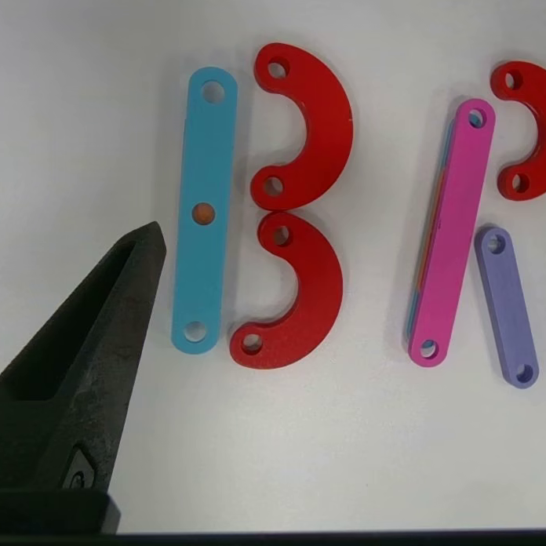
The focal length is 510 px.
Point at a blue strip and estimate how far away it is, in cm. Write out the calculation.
Position in the image: (209, 123)
Endpoints: (194, 353), (213, 68)
Span in pixels = sqrt((213 - 194)^2 + (353 - 68)^2) = 286 px
Actual span ≈ 11.9 cm
Depth = focal length * actual span / span in pixels = 510 * 11.9 / 286 = 21.2 cm
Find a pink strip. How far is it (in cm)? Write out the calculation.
Position in the image: (464, 170)
Endpoints: (425, 366), (479, 99)
Span in pixels = sqrt((479 - 425)^2 + (366 - 99)^2) = 272 px
Actual span ≈ 13.1 cm
Depth = focal length * actual span / span in pixels = 510 * 13.1 / 272 = 24.6 cm
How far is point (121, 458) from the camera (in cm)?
22.4
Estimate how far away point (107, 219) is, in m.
0.214
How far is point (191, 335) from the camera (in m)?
0.220
